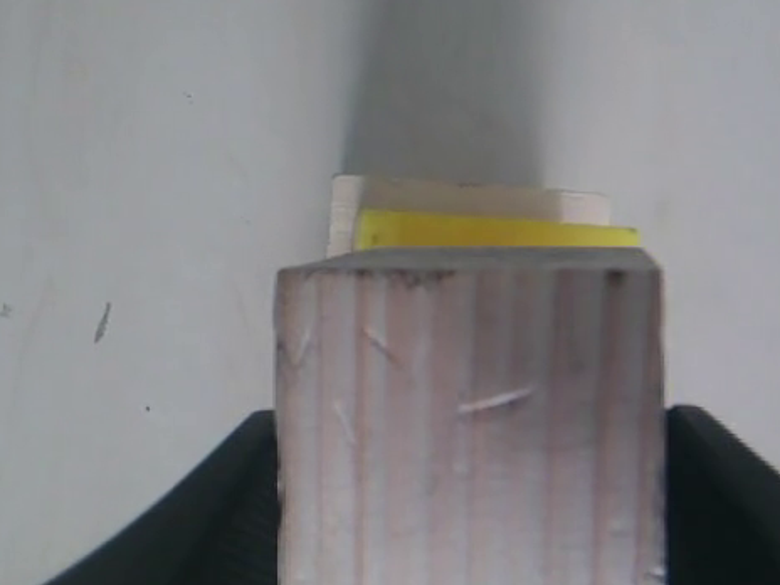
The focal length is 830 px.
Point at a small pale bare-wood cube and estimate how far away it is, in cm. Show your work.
Pixel: (471, 411)
Edges: (281, 464), (662, 460)
Size in the image = sqrt((662 - 281)^2 + (464 - 460)^2) = 381 px
Real size ≈ 4.8 cm
Depth = focal length * real size / size in the image = 830 * 4.8 / 381 = 10.5 cm
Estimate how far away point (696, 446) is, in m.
0.104
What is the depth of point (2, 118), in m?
0.295
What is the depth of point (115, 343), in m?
0.294
